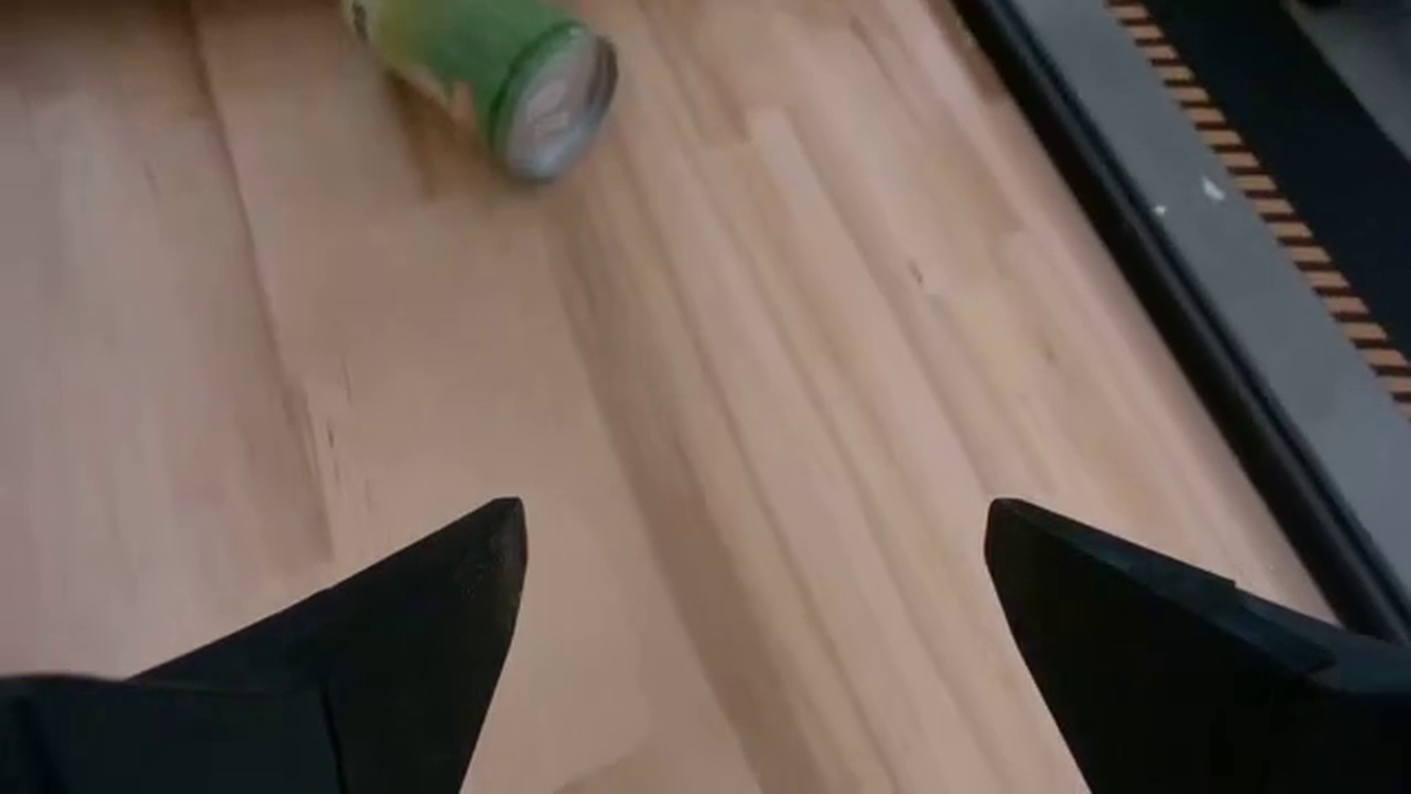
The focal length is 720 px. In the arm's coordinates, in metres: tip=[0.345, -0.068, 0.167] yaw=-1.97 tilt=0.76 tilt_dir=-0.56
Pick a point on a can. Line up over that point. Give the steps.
Can: at (512, 65)
Spot straight below the gripper: (659, 625)
Offset right in the picture ≈ -0.067 m
Offset up in the picture ≈ 0.197 m
Picture right, in the arm's axes = (cos(yaw), sin(yaw)) = (cos(-1.97), sin(-1.97)) = (-0.389, -0.921)
Picture up, in the arm's axes = (-sin(yaw), cos(yaw)) = (0.921, -0.389)
Move = offset right × picture right + offset up × picture up = -0.067 × (-0.389, -0.921) + 0.197 × (0.921, -0.389) = (0.208, -0.015) m
Goal = tip + move = (0.345, -0.068) + (0.208, -0.015) = (0.553, -0.083) m
Distance to move = √(0.208² + (-0.015)²) = 0.209 m
Lined up already (within 0.02 m)? 0.209 ≥ 0.02, so no
